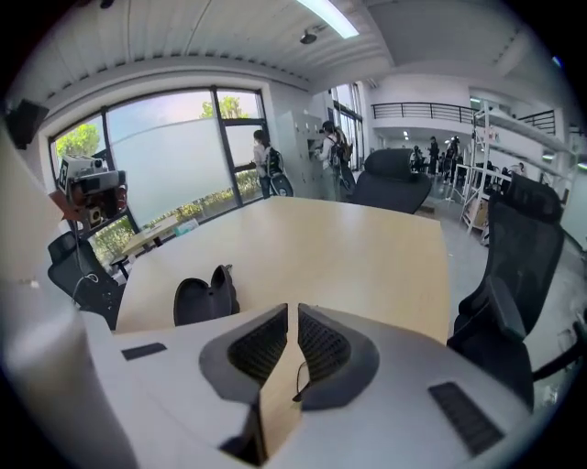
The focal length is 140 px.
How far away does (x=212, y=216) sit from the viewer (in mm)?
2196

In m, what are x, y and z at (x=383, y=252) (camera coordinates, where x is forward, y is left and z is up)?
(0.329, -0.243, -0.040)

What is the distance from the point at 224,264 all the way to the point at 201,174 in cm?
218.3

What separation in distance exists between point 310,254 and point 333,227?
16.3 centimetres

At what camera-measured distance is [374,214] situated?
509 millimetres

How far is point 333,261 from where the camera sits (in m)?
0.340

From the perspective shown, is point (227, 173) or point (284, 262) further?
point (227, 173)

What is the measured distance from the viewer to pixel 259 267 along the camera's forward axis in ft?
1.203

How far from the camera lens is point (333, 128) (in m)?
1.813

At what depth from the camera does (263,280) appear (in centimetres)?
32.0

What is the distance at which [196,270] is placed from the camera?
385mm

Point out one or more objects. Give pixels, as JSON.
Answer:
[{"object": "tall windows", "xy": [183, 156]}]

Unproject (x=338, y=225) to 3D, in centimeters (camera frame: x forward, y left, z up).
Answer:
(48.6, -16.9, 4.1)

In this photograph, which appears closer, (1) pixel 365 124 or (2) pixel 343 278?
(2) pixel 343 278

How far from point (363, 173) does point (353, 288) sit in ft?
2.730

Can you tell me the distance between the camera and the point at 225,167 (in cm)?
207.3

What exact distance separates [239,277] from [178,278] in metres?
0.229

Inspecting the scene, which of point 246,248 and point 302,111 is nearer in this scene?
point 246,248
